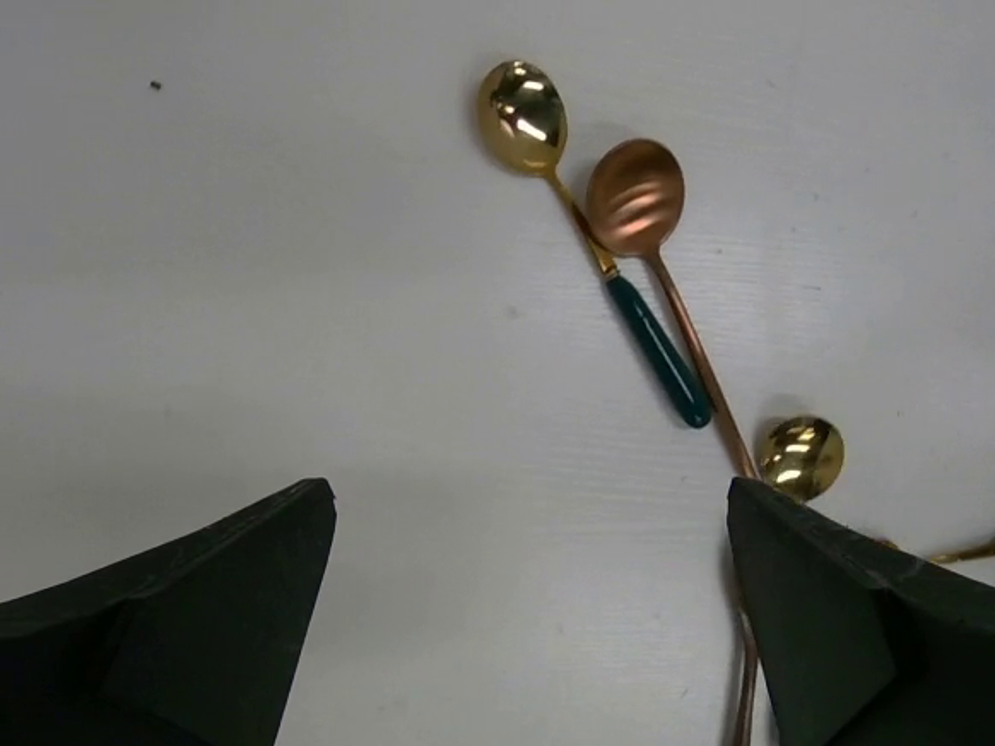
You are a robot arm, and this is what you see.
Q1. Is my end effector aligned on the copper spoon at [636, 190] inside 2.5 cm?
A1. no

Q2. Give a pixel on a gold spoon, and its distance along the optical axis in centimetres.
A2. [520, 112], 27.9 cm

